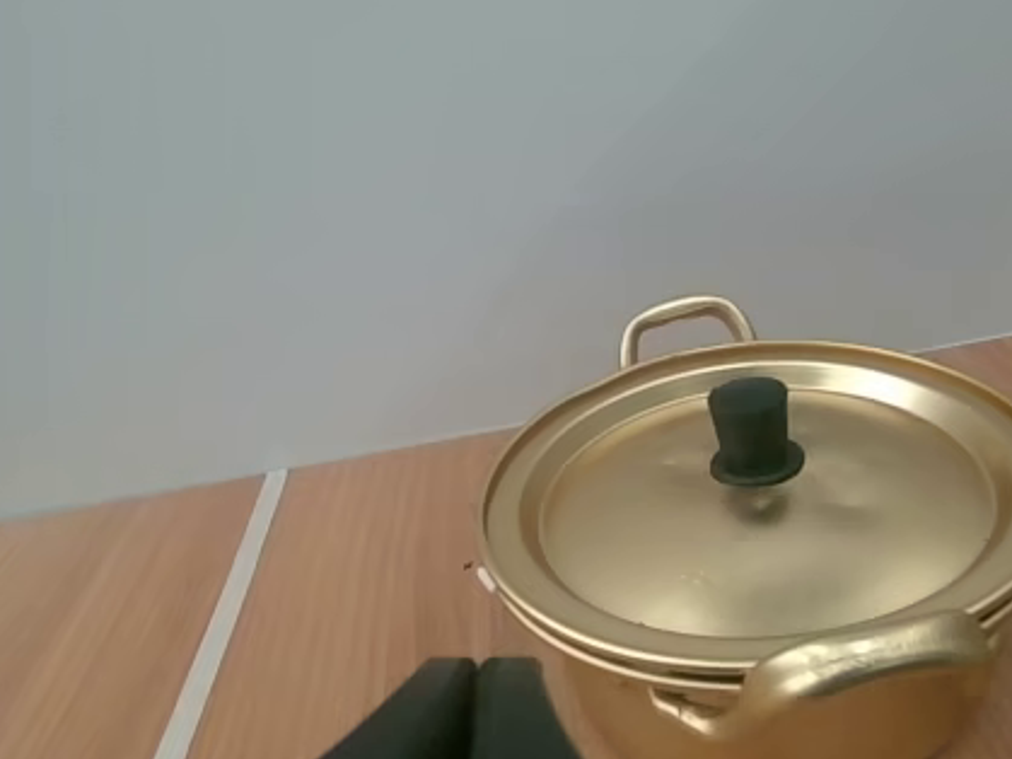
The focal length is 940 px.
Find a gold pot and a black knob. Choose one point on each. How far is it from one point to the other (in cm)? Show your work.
Gold pot: at (771, 547), depth ≈ 24.9 cm
Black knob: at (754, 458), depth ≈ 27.0 cm
Offset in the image plane ≈ 2.4 cm
Depth offset = 27.0 − 24.9 = 2.1 cm
Total distance = √(offset in the image plane² + depth offset²) = √(2.4² + 2.1²) = 3.2 cm
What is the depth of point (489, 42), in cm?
39.5
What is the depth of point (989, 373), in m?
0.462
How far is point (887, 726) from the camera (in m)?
0.236
